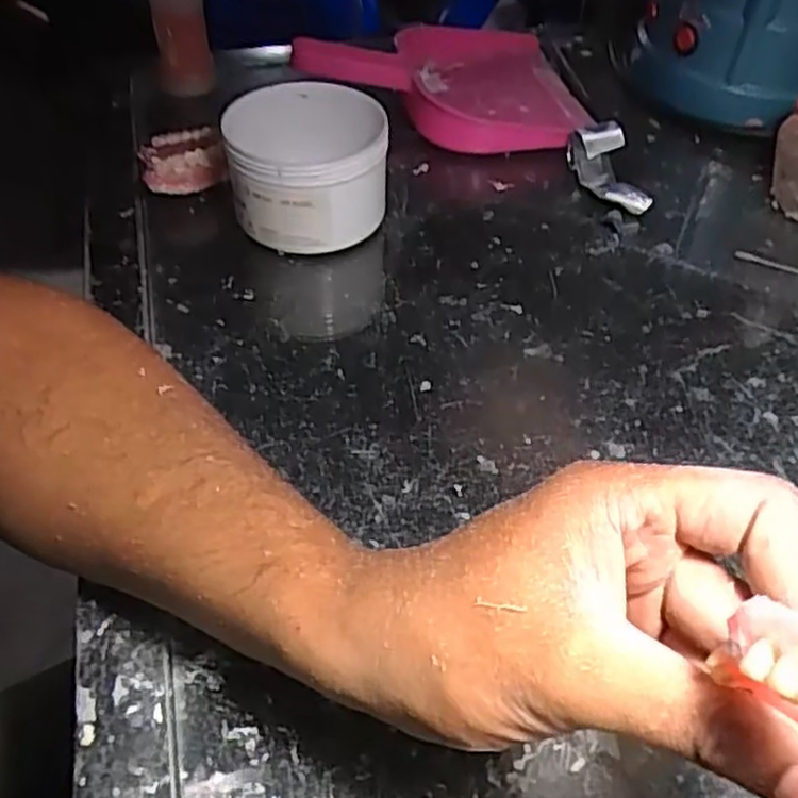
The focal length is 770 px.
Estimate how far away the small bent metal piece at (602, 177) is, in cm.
49.1
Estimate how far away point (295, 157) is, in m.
0.420
